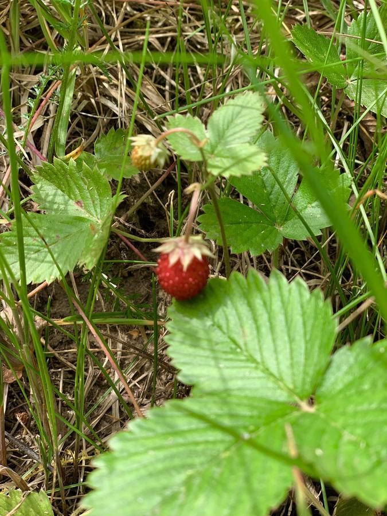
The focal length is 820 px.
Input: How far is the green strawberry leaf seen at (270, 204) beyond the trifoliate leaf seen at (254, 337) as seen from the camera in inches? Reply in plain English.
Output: My estimate is 2.0 inches.
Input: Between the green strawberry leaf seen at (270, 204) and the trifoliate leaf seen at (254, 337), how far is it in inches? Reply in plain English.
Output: About 2.4 inches apart.
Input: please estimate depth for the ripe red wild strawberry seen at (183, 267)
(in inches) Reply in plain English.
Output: That's 6.9 inches.
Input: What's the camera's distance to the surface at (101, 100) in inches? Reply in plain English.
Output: It's 10.3 inches away.
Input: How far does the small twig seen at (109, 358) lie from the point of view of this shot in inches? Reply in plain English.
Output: The depth is 7.9 inches.
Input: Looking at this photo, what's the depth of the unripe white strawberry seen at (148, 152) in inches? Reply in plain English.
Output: 7.0 inches.
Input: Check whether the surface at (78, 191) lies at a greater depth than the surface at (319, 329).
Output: yes
